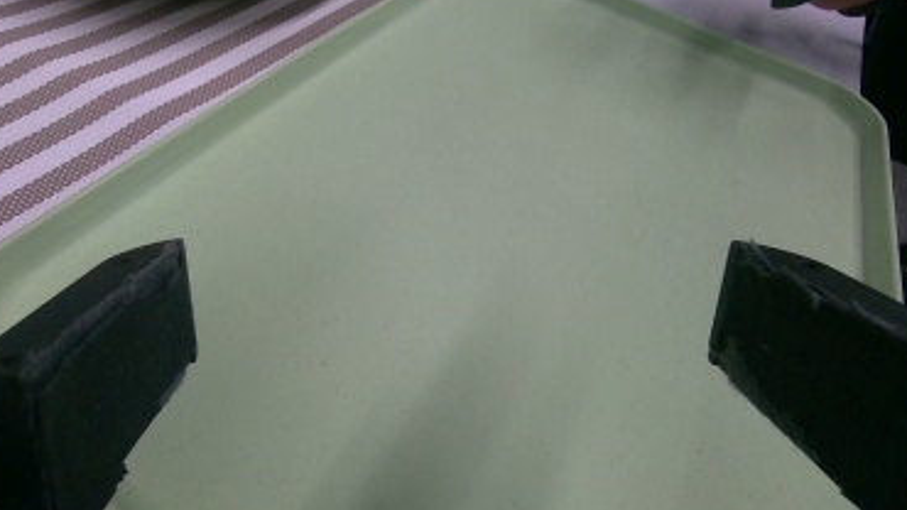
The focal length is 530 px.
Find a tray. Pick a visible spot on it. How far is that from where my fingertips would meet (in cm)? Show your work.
Where the fingertips would meet: pixel (450, 258), depth ≈ 11.4 cm
Tray: pixel (459, 204), depth ≈ 22.0 cm
Ahead = object depth − fingertip depth = 22.0 − 11.4 = 10.6 cm
Right of the fingertips ≈ 1.3 cm
Down from the fingertips ≈ -1.5 cm
Total distance = √(ahead² + right² + down²) = √(10.6² + 1.3² + (-1.5)²) = 10.8 cm
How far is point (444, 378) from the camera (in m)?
0.17
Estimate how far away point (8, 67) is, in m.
0.23
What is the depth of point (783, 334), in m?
0.07
